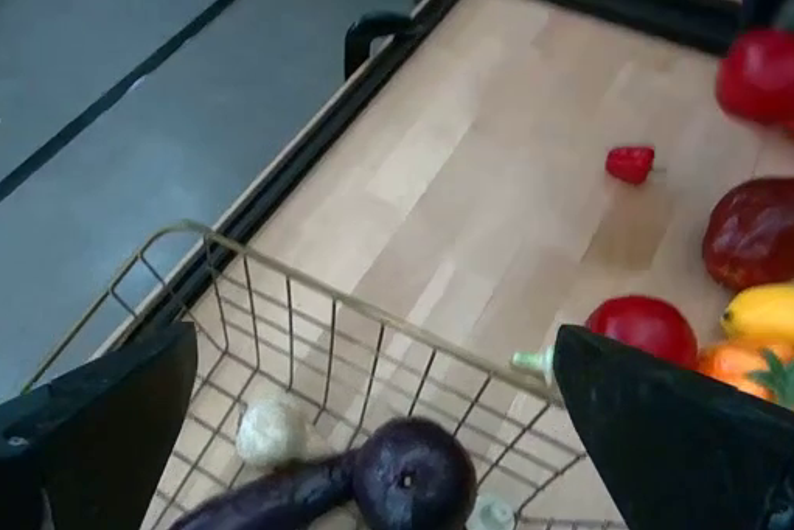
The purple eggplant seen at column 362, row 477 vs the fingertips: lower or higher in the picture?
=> Lower.
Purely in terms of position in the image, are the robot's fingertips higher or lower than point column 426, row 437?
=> Higher.
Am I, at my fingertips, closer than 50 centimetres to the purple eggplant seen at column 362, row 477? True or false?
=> True.
